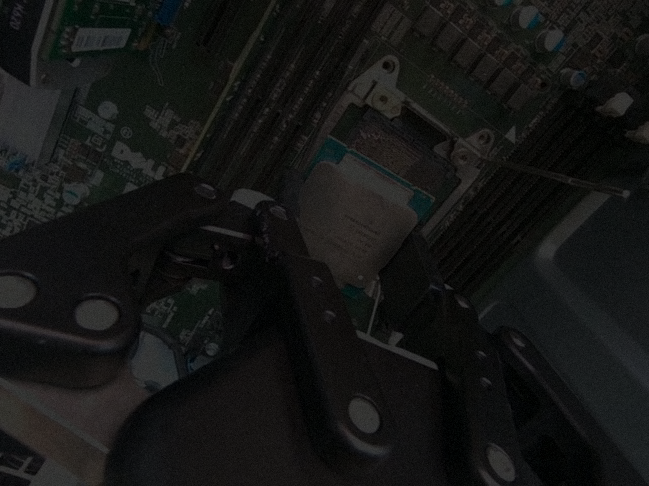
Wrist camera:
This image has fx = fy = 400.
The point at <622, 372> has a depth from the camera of 148 millimeters.
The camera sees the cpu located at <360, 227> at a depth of 144 millimeters.
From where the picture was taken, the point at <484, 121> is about 184 millimeters away.
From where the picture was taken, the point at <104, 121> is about 181 millimeters away.
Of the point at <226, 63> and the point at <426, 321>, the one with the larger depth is the point at <226, 63>.
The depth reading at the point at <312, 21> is 162 millimeters.
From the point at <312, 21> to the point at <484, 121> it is 89 millimeters.
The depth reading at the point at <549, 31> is 161 millimeters.
